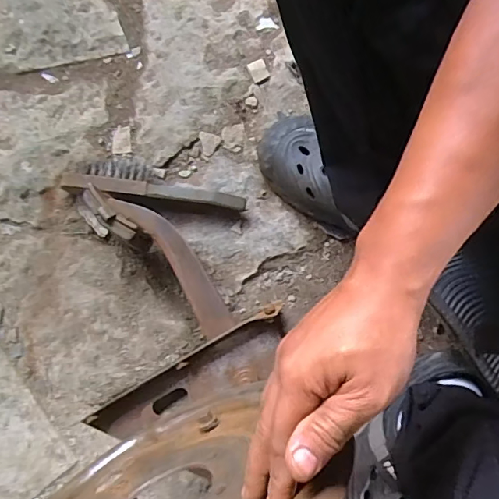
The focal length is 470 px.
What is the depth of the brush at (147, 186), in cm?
60.2
